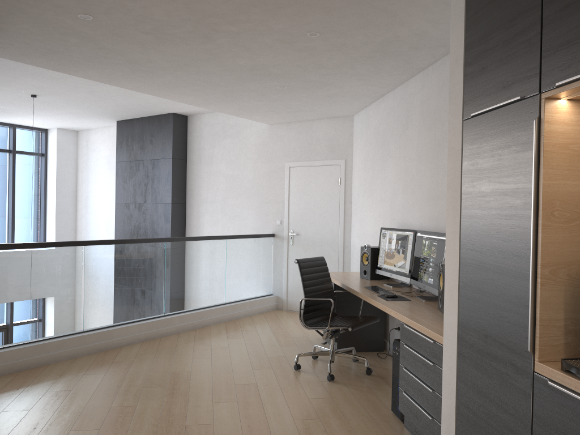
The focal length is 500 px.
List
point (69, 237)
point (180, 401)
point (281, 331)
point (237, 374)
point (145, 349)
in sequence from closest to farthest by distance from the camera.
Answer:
point (180, 401), point (237, 374), point (145, 349), point (281, 331), point (69, 237)

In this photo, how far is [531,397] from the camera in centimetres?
199

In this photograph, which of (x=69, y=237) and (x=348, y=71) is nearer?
(x=348, y=71)

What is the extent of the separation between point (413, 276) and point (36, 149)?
8674 mm

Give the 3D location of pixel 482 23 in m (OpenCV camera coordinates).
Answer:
(0.92, -0.93, 2.40)

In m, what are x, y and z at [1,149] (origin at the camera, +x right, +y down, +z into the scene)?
(-5.45, -1.28, 9.49)

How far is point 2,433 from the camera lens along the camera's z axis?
313cm

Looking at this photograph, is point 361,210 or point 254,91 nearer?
point 254,91

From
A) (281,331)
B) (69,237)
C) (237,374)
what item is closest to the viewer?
(237,374)

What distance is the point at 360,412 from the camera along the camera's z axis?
3570 millimetres

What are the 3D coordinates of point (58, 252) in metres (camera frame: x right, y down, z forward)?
(-2.16, 0.32, 4.68)

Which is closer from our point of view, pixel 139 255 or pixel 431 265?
pixel 431 265

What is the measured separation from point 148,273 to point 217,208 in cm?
262

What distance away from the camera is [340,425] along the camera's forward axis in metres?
3.35

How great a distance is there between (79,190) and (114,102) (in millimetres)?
3492

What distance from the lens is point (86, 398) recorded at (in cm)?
373

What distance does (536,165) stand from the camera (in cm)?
197

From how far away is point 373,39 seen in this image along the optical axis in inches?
146

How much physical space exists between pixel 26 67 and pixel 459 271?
5.33 meters

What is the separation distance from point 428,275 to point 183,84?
3065 mm

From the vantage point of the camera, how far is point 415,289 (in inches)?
176

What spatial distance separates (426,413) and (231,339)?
9.86ft

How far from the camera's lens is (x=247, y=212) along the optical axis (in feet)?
25.1
